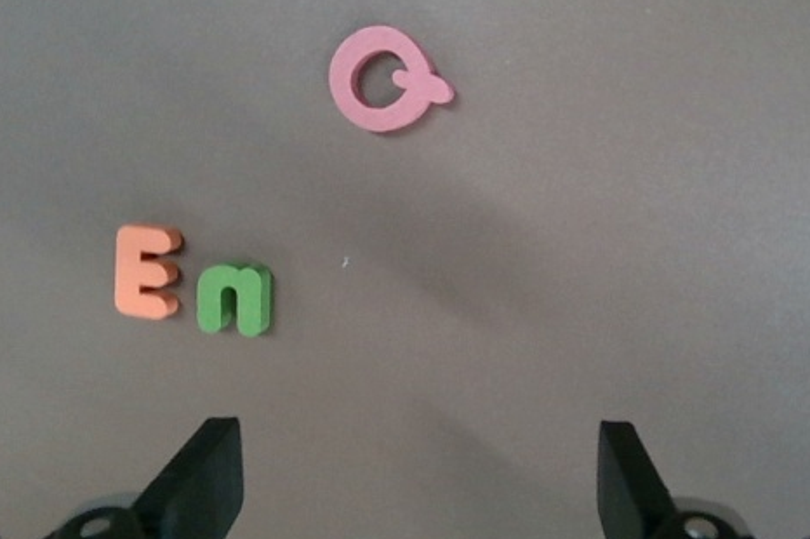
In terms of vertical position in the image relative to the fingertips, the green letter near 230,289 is further up.
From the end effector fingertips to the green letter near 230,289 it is 10.0 cm.
